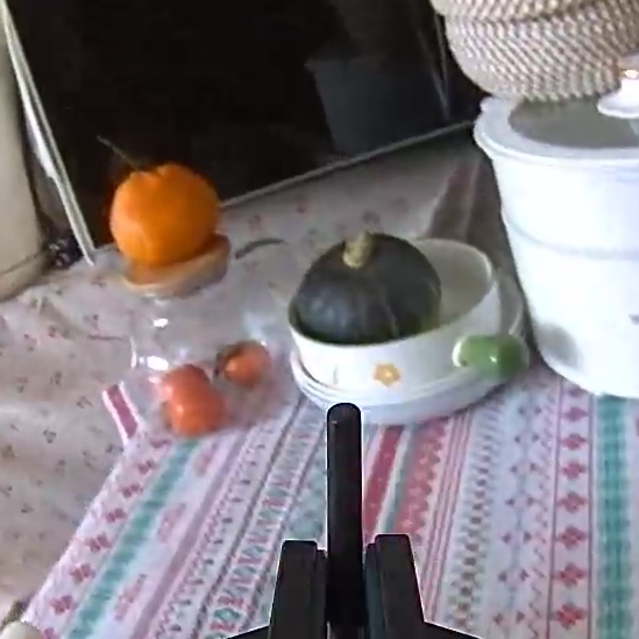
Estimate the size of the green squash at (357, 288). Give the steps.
True span ≈ 10.2 cm
Edge pixels: (297, 288), (441, 288)
Span in the image = 441 − 297 = 144 px
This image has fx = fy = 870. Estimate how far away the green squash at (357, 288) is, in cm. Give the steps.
Distance = focal length × true span / span in the image = 870 × 10.2 / 144 = 61.6 cm
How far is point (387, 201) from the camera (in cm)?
82.3
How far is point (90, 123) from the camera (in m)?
0.685
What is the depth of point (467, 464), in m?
0.551
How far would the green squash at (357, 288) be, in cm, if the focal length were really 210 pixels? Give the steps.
Distance = focal length × true span / span in the image = 210 × 10.2 / 144 = 14.9 cm
